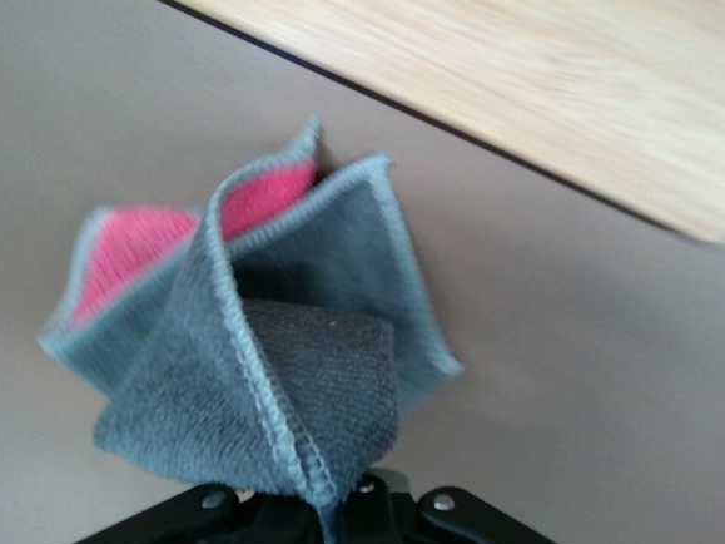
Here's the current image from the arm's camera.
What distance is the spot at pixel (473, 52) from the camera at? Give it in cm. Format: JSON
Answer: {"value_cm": 14.7}
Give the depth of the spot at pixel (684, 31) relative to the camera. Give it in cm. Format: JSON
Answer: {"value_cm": 13.8}
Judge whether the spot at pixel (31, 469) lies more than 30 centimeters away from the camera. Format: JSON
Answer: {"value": false}
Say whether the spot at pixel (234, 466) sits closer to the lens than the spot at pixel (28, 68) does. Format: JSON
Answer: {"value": true}
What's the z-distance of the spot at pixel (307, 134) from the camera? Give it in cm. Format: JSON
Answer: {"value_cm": 16.8}
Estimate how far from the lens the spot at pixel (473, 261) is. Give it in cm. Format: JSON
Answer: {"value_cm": 17.6}
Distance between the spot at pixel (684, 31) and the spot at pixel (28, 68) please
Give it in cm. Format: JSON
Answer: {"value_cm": 21.6}
